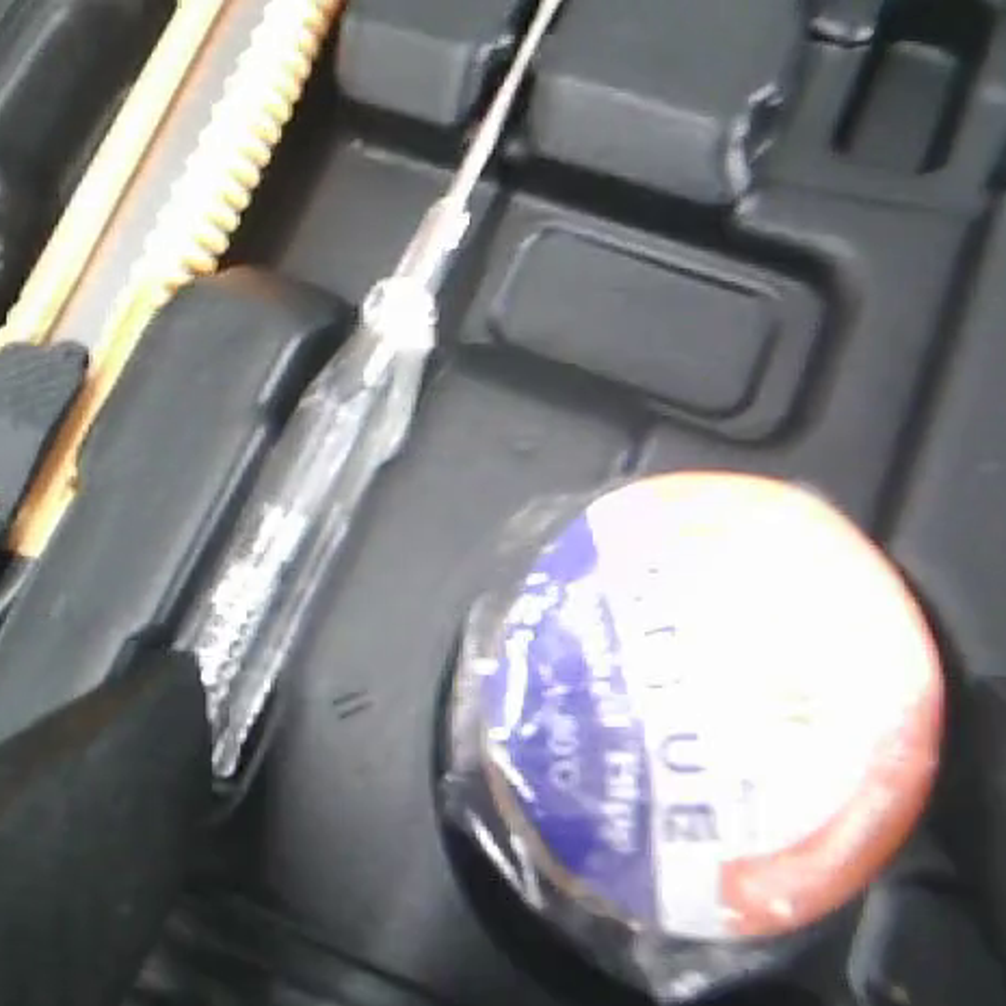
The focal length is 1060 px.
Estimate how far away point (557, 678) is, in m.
0.107
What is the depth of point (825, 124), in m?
0.162
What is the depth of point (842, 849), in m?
0.103
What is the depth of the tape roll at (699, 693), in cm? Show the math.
Real size ≈ 5.2 cm
Opposite edges: (512, 884), (862, 534)
Size in pixels = √((862 - 512)² + (884 - 534)²) = 495 px
Distance = focal length · real size / size in pixels = 1060 · 5.2 / 495 = 11.1 cm
